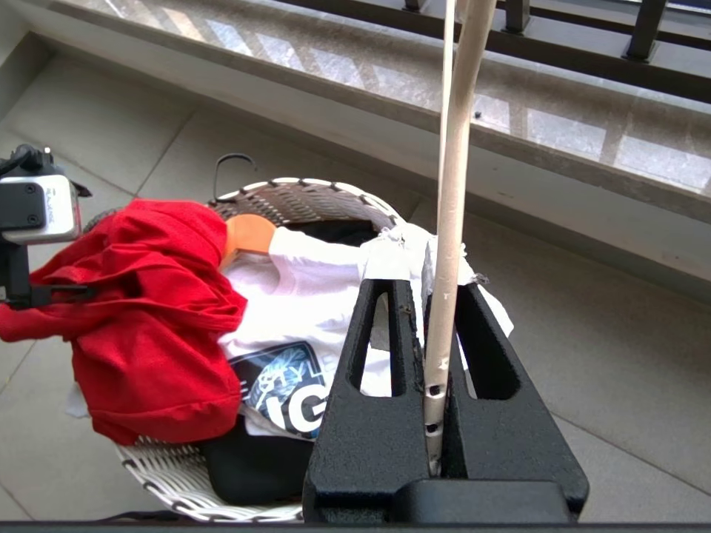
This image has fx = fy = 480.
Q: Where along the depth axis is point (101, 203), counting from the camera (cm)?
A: 109.9 cm.
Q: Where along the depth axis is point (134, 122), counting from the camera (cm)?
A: 114.3 cm.
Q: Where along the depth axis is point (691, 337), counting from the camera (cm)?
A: 63.1 cm.
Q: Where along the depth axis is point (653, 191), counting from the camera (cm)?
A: 46.6 cm.
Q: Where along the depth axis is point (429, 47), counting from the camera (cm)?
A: 59.2 cm.
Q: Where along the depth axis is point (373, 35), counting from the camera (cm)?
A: 62.7 cm.
